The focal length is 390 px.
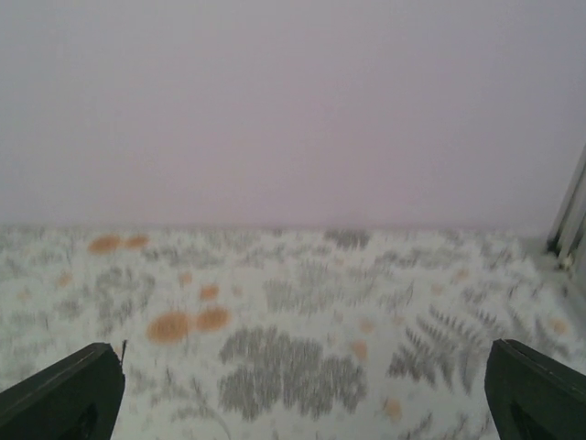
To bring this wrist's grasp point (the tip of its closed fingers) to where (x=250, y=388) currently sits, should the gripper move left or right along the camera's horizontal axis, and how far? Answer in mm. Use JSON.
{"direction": "left", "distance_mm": 38}

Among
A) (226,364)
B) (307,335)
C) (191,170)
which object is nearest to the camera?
(226,364)

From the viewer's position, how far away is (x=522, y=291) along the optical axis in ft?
1.272

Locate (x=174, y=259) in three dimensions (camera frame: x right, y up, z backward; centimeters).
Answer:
(-13.8, -4.6, -45.9)

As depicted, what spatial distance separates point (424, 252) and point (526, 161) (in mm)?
149

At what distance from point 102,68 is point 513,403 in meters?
0.447

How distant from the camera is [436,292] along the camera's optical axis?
39.2 centimetres

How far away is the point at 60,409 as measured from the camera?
7.5 centimetres

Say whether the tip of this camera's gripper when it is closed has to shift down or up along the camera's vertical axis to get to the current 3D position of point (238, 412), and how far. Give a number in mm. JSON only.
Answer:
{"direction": "down", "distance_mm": 112}

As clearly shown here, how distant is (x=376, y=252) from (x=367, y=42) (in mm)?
222

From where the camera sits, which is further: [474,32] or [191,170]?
[191,170]

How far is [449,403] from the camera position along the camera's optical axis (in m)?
0.294

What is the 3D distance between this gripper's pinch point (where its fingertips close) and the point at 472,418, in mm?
254

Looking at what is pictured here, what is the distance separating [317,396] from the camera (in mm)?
306

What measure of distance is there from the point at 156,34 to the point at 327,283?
0.983 ft

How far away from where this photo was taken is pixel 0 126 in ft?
1.479

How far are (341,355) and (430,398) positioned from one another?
78mm

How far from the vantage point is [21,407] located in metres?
0.065

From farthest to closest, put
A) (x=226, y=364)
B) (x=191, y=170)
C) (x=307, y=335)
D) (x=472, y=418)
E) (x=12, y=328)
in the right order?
1. (x=191, y=170)
2. (x=12, y=328)
3. (x=307, y=335)
4. (x=226, y=364)
5. (x=472, y=418)

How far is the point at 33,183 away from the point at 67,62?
0.569 feet

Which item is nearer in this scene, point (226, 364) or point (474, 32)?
point (226, 364)

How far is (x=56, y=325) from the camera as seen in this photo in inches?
14.99

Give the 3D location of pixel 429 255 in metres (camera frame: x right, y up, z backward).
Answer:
(0.155, -0.040, -0.442)

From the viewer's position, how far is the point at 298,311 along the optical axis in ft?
1.251

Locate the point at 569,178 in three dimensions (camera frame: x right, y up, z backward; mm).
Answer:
(313, 47, -435)

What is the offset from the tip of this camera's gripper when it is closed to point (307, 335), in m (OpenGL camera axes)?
(0.010, -0.070, -0.262)

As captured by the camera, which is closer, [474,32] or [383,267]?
[474,32]
